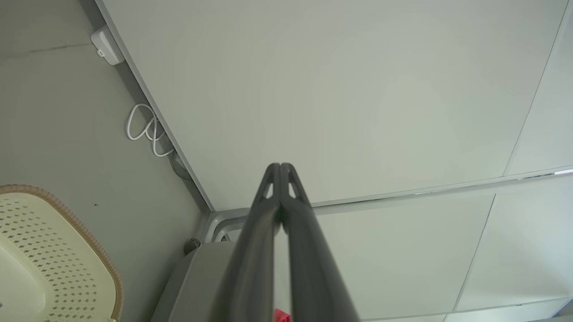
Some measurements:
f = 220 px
point 332,141 depth estimate:
74.9 cm
closest between point 484,82 and point 70,224:
point 70,224
which nearer point 272,65 or point 426,221:
point 272,65
point 260,24 z distance from camera:
56.6 cm
camera-to-point 422,281 distance:
117.2 cm
